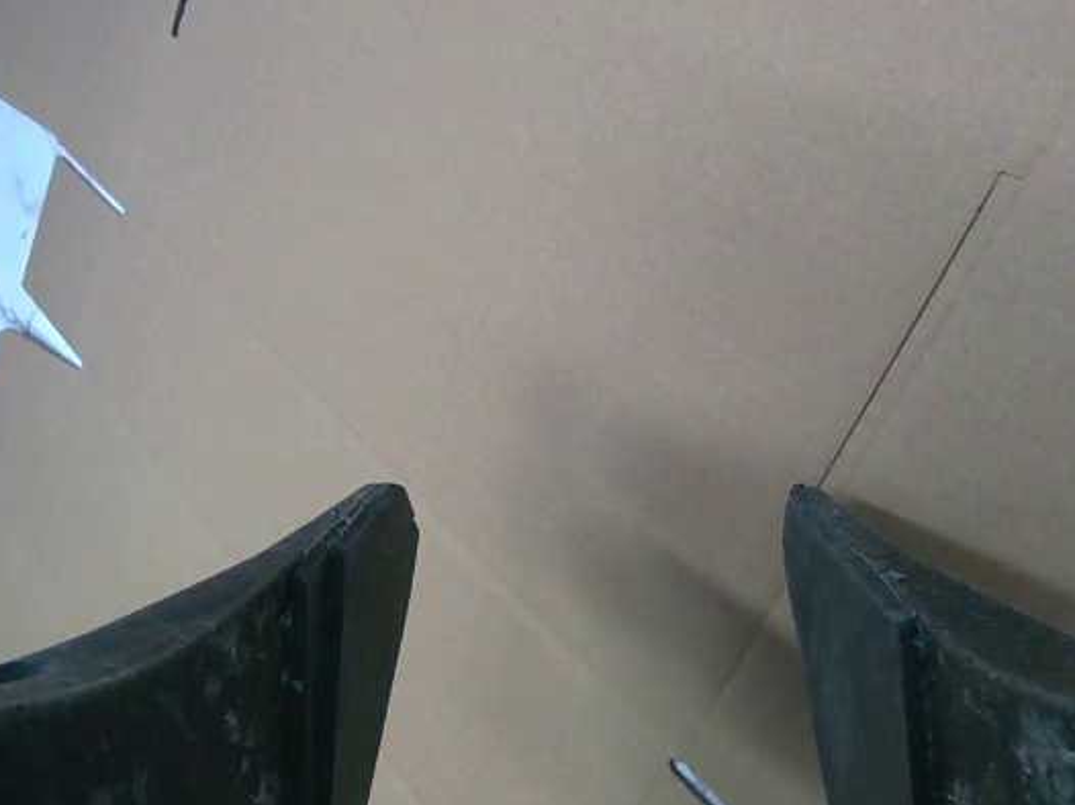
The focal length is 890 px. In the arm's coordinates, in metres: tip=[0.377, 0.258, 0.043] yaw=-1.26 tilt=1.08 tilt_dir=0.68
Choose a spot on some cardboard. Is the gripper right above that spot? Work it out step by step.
Cardboard: pixel (667, 203)
Spot straight below the gripper: (680, 499)
Gap right in the picture ≈ 0.000 m
Gap up in the picture ≈ 0.059 m
Picture right, in the arm's axes = (cos(yaw), sin(yaw)) = (cos(-1.26), sin(-1.26)) = (0.306, -0.952)
Picture up, in the arm's axes = (-sin(yaw), cos(yaw)) = (0.952, 0.306)
Move = gap right · picture right + gap up · picture up = 0.000 · (0.306, -0.952) + 0.059 · (0.952, 0.306) = (0.056, 0.018) m
Goal = tip + move = (0.377, 0.258) + (0.056, 0.018) = (0.433, 0.276) m
Length of the move = √(0.056² + 0.018²) = 0.059 m
Lined up (within 0.02 m)? 0.059 ≥ 0.02, so no
